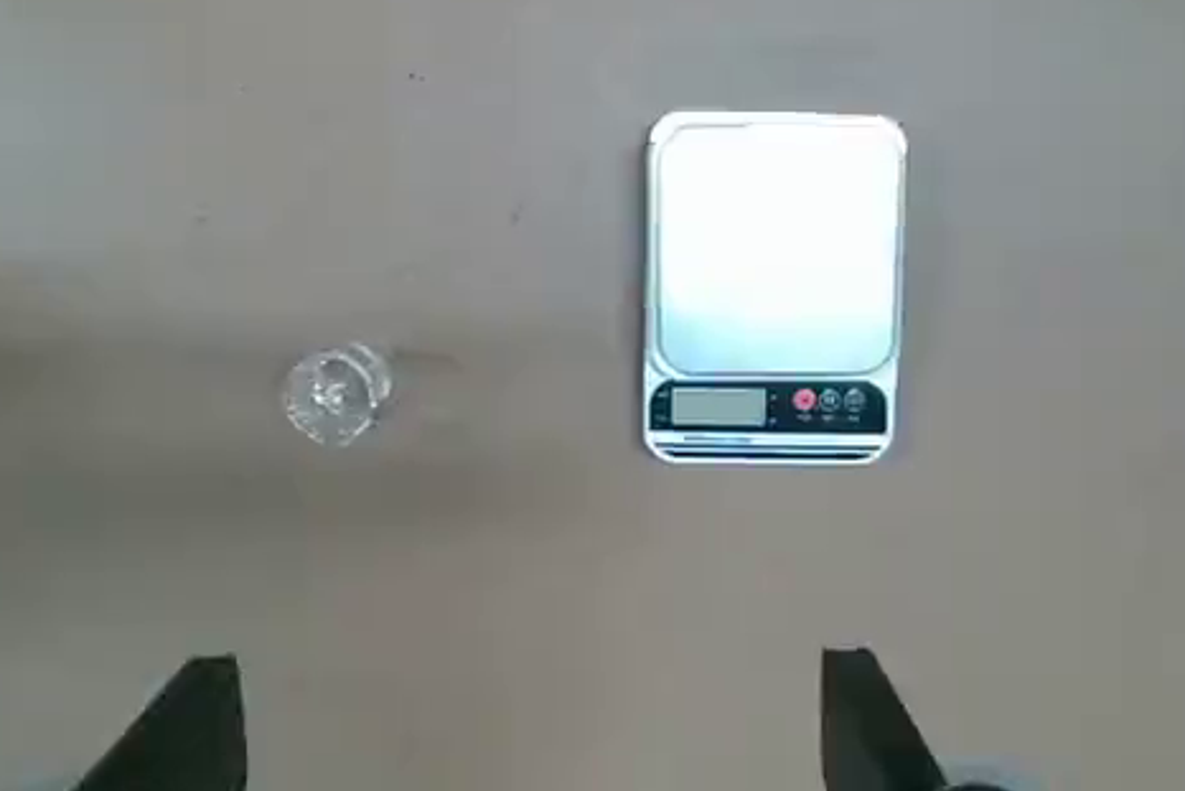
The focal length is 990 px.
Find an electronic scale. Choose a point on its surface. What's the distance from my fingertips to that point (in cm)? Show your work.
Where the fingertips would meet: at (541, 657), depth ~ 15.6 cm
Electronic scale: at (776, 207), depth ~ 54.8 cm
Forward = object depth - fingertip depth = 54.8 - 15.6 = 39.2 cm
Right of the fingertips ~ 10.9 cm
Down from the fingertips ~ -11.3 cm
Total distance = sqrt(forward**2 + right**2 + down**2) = sqrt(39.2**2 + 10.9**2 + (-11.3)**2) = 42.2 cm
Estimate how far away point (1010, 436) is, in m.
0.597
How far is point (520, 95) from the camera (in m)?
0.573
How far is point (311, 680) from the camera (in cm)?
61.1
